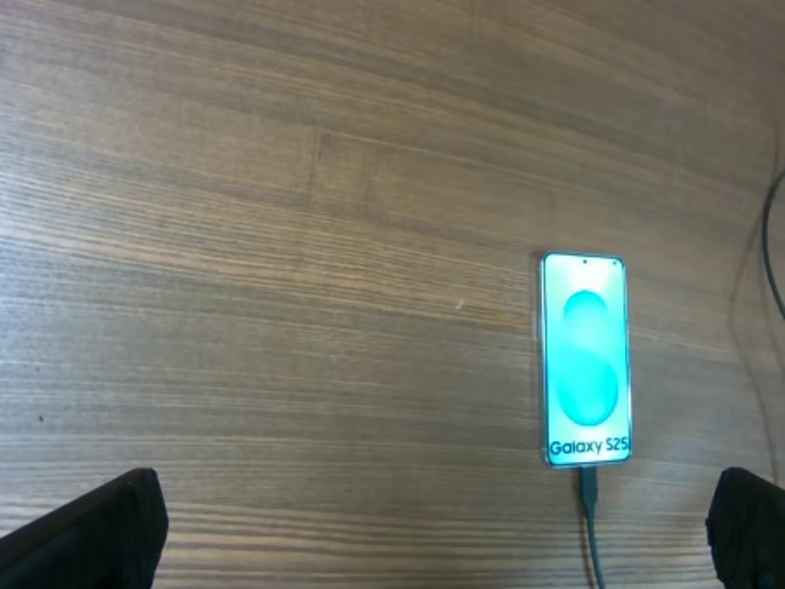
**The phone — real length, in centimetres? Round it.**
14 cm.

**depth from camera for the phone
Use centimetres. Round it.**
Maybe 39 cm.

